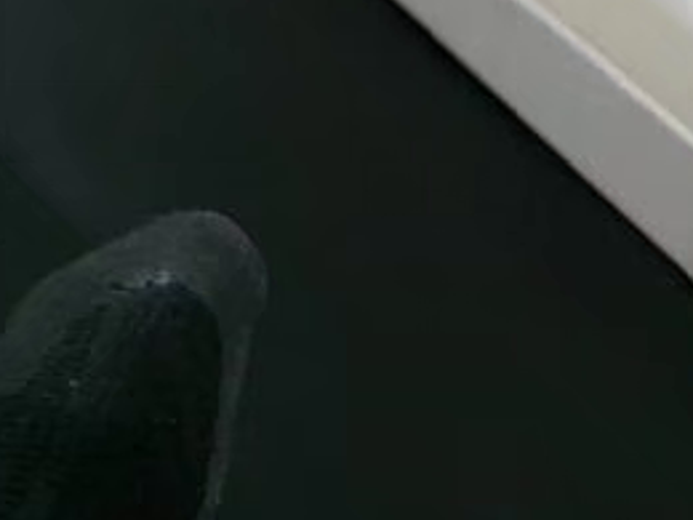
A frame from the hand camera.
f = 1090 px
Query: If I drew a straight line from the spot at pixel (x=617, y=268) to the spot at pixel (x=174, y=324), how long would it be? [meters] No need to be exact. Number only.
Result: 0.23
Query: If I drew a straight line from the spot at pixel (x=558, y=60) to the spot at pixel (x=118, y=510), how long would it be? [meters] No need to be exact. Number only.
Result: 0.27
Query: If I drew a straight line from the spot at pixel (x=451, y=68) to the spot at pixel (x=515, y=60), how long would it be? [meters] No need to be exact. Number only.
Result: 0.03
